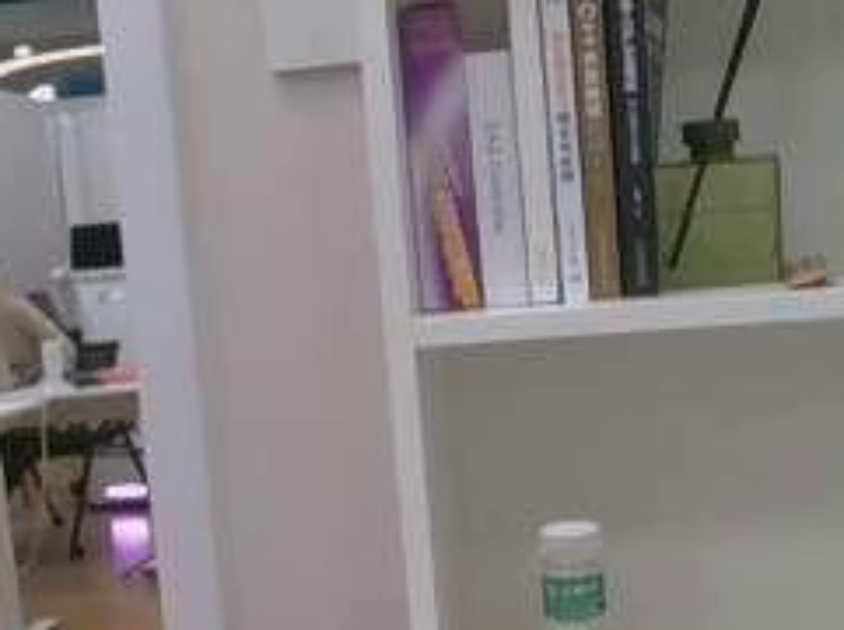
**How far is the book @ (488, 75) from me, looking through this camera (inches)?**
Close to 36.0 in.

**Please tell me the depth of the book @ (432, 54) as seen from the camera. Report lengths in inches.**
Maybe 36.2 in.

